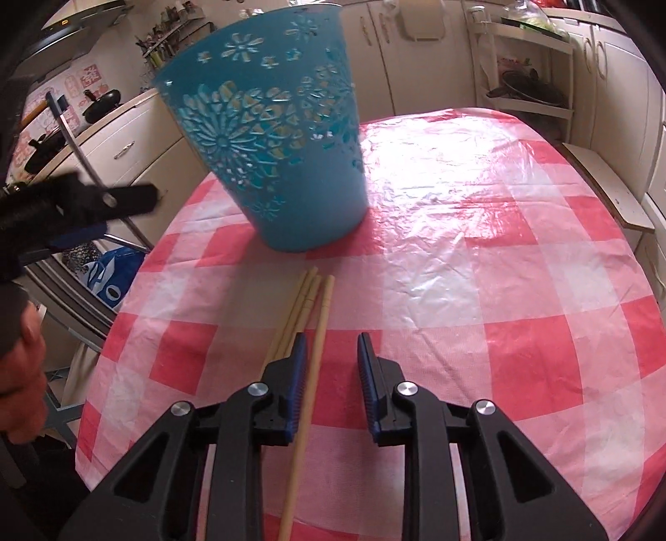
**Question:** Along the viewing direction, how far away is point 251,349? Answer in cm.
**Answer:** 15.0 cm

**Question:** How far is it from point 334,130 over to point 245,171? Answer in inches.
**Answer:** 2.3 in

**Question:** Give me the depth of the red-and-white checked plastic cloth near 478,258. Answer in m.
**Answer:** 0.146 m

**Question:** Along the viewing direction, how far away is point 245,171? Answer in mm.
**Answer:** 135 mm

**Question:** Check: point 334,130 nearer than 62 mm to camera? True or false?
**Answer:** false

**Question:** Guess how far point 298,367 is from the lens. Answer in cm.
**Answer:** 9.4 cm

